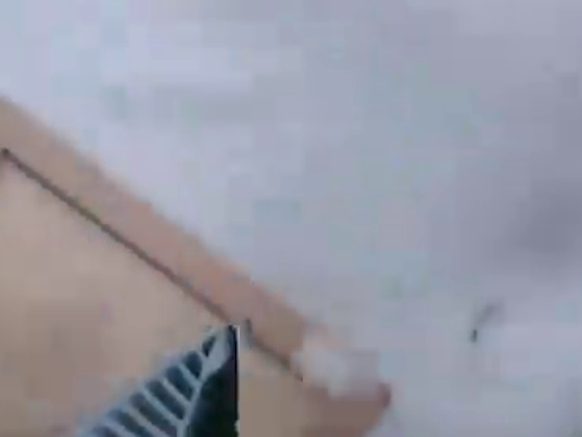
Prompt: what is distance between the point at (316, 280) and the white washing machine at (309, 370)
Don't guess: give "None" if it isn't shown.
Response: None

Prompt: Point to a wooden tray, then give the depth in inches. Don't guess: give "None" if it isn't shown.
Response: (11, 303), 6.9 in

